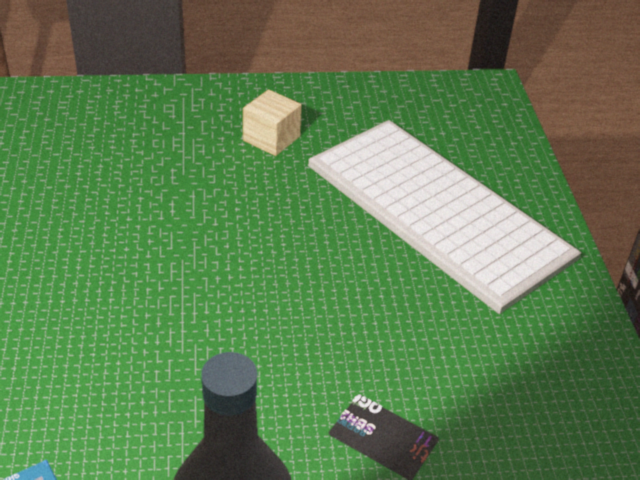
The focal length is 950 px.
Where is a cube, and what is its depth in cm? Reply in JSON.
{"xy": [272, 122], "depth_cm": 110.4}
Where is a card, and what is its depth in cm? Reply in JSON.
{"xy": [384, 437], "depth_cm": 84.4}
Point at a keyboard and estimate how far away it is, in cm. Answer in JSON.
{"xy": [446, 215], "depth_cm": 104.4}
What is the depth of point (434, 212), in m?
1.051
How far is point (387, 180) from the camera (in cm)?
108.3
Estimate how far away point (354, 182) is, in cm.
107.8
